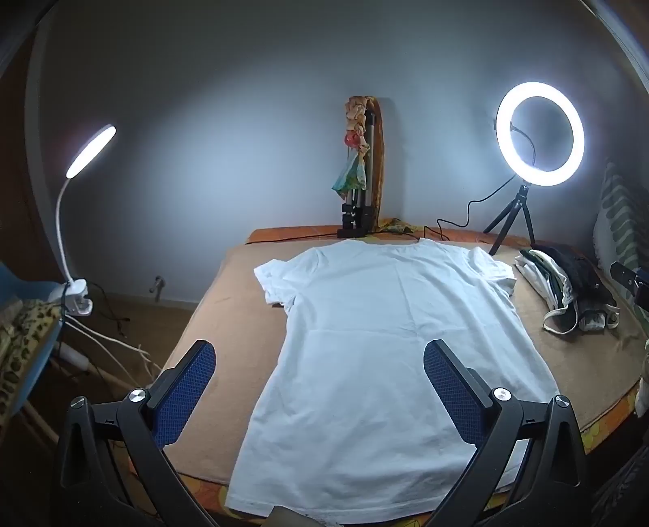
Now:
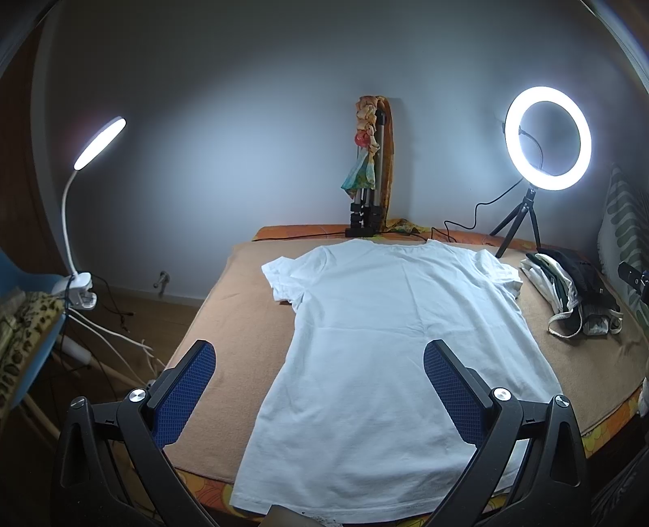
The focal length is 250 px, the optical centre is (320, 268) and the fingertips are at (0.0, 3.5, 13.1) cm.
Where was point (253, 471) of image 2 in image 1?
[247, 473]
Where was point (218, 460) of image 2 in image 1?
[213, 463]
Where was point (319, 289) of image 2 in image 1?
[311, 291]
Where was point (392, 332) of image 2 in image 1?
[384, 333]
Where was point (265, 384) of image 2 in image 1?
[257, 389]
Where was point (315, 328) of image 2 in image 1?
[307, 330]
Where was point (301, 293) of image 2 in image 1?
[293, 296]
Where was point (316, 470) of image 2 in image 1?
[310, 472]
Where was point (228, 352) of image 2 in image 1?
[221, 357]
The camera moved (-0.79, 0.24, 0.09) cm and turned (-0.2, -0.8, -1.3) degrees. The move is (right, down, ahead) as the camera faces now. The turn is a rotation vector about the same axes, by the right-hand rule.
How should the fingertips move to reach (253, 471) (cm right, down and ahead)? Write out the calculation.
Match in image 1: (247, 473)
Lens distortion: too large to triangulate
Estimated depth ~ 17.1 cm
Right of the camera ~ -6.3 cm
Down from the camera ~ 19.1 cm
From the fingertips = (right, down, depth) - fingertips = (-6.3, 19.1, 17.1) - (0.0, 3.5, 13.1) = (-6.3, 15.6, 4.0) cm
If I closed now, would that point be between the fingertips? no
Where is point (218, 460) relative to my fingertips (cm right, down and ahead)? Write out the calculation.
Match in image 1: (213, 463)
Lens distortion: too large to triangulate
Estimated depth ~ 18.0 cm
Right of the camera ~ -10.3 cm
Down from the camera ~ 19.3 cm
From the fingertips = (right, down, depth) - fingertips = (-10.3, 19.3, 18.0) - (0.0, 3.5, 13.1) = (-10.3, 15.8, 4.9) cm
If I closed now, would that point be between the fingertips? no
